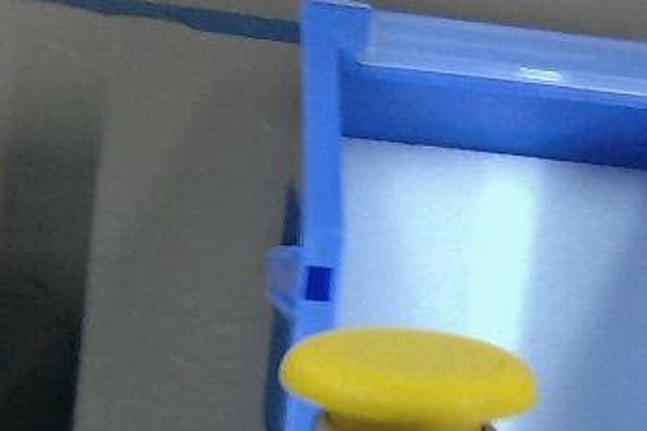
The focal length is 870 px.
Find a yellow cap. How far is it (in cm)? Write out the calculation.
Pixel: (396, 390)
Opposite edges: (289, 390), (535, 390)
Apparent size = 535 - 289 = 246 px
Real size ≈ 4.0 cm
Depth = focal length * real size / apparent size = 870 * 4.0 / 246 = 14.1 cm
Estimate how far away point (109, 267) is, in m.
0.386
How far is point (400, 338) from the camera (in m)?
0.155
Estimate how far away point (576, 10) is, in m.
0.408
